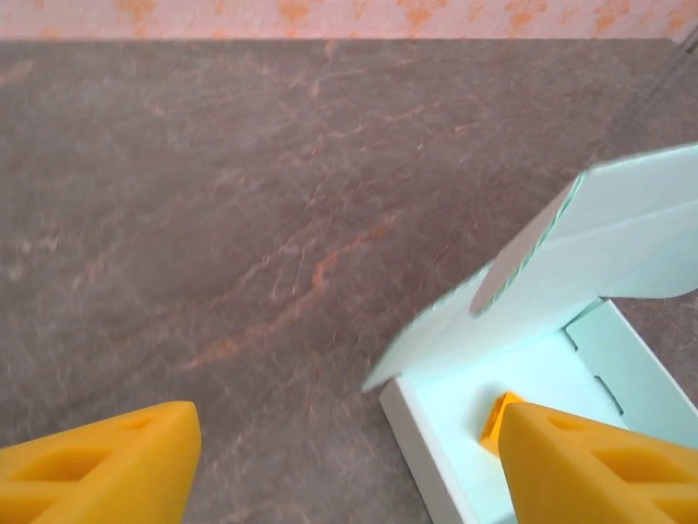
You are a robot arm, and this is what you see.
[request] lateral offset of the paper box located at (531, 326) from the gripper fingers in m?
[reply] right 0.108
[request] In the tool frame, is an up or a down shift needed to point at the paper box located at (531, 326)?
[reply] down
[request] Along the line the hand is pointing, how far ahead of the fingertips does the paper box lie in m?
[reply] 0.143
